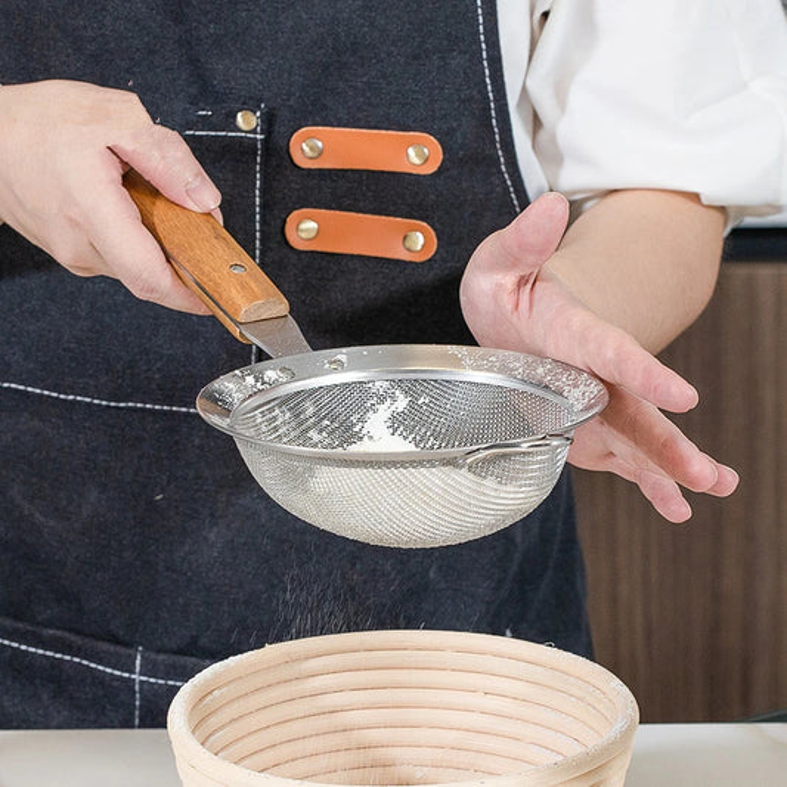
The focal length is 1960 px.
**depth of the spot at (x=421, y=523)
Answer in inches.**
31.6 inches

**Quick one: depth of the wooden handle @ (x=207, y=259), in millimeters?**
825 millimeters

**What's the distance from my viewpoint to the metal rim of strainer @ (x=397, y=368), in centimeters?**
85.4 centimeters

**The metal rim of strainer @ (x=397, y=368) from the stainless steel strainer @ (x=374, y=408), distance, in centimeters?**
2.5 centimeters

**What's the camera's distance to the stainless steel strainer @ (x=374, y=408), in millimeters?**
868 millimeters

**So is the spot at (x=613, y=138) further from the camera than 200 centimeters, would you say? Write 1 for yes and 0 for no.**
0

